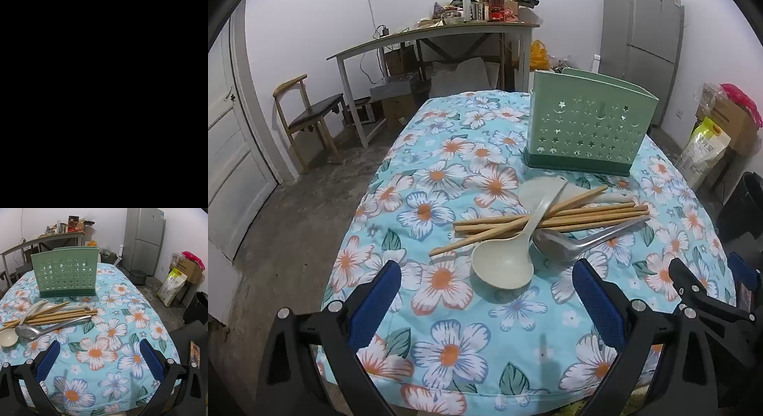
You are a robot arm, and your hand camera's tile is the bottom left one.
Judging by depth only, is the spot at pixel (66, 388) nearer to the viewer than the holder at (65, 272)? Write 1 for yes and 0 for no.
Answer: 1
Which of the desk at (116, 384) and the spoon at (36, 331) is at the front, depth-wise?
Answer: Pretty sure it's the desk.
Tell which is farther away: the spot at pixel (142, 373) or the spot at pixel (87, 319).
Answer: The spot at pixel (87, 319).
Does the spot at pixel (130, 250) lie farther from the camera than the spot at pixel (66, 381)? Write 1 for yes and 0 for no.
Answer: 1
